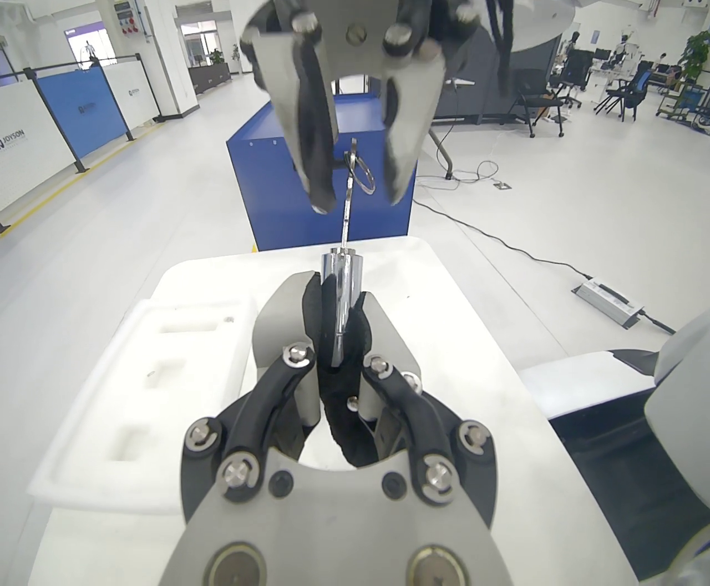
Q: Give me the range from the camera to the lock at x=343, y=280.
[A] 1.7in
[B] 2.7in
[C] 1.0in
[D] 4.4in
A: [D] 4.4in
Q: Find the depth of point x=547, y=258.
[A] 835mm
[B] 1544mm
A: [B] 1544mm
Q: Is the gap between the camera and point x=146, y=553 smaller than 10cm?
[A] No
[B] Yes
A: [A] No
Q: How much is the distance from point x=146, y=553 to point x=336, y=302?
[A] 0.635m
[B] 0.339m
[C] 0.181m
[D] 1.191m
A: [B] 0.339m
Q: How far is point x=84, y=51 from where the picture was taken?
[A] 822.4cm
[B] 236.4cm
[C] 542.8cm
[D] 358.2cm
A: [D] 358.2cm
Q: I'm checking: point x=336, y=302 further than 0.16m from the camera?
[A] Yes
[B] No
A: [B] No
